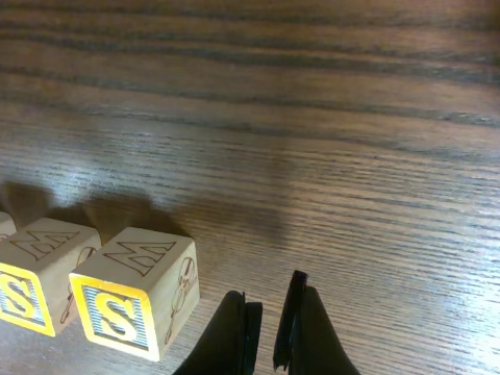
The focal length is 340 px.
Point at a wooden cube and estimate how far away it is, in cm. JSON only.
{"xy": [134, 282], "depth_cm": 10.2}
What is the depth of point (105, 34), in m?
0.105
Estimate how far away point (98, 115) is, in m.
0.117
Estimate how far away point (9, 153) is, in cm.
13.9
